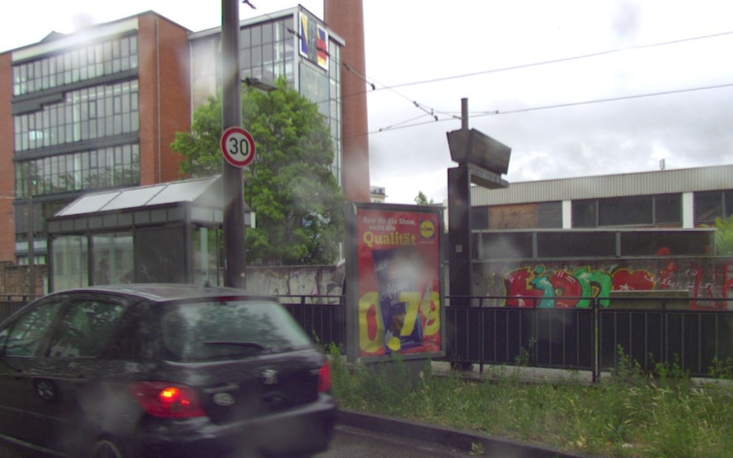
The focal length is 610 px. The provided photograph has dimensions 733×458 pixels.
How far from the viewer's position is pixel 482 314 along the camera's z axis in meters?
7.78

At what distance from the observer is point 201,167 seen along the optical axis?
117 feet

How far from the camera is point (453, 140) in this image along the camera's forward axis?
8.36 meters

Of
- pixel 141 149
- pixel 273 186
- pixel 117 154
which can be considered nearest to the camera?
pixel 273 186

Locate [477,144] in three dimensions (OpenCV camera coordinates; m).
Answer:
(1.50, -1.10, 8.35)

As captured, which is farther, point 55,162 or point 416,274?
point 55,162

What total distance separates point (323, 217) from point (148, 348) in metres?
30.2

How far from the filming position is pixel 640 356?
689 centimetres

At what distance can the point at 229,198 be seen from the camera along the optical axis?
1135cm

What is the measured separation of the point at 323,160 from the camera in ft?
111

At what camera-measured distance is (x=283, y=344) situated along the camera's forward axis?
389 cm

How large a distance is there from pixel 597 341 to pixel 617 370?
39 centimetres

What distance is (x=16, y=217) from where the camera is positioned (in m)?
43.7

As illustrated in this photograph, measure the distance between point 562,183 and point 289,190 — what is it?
14382 mm

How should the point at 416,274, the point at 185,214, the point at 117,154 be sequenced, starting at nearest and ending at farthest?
the point at 416,274, the point at 185,214, the point at 117,154

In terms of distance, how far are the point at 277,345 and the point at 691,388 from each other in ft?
14.0

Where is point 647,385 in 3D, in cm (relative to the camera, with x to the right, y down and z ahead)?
(289, 157, 617)

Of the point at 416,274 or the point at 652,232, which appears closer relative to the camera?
the point at 416,274

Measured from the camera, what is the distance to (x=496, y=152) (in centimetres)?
890

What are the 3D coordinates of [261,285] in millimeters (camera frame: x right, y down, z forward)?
(-694, 365, 4027)

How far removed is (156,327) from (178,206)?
22.2 feet

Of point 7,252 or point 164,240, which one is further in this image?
point 7,252

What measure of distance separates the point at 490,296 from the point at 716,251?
36.2ft
